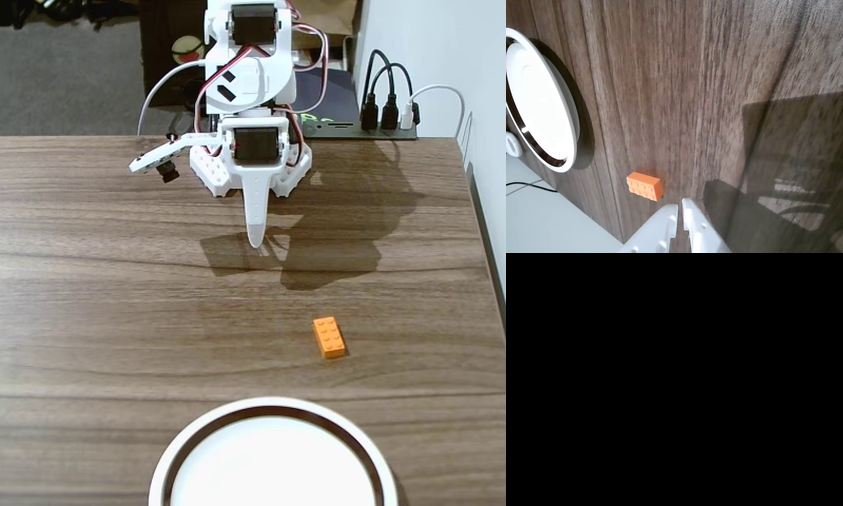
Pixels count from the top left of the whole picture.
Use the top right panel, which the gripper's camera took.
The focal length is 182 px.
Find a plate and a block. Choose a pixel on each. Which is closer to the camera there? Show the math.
Plate: pixel (538, 106), depth ≈ 25.5 cm
Block: pixel (644, 185), depth ≈ 17.0 cm
Compare the depths: 17.0 < 25.5
Answer: block
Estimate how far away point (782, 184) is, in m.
0.104
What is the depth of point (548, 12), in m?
0.171
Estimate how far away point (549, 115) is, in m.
0.245
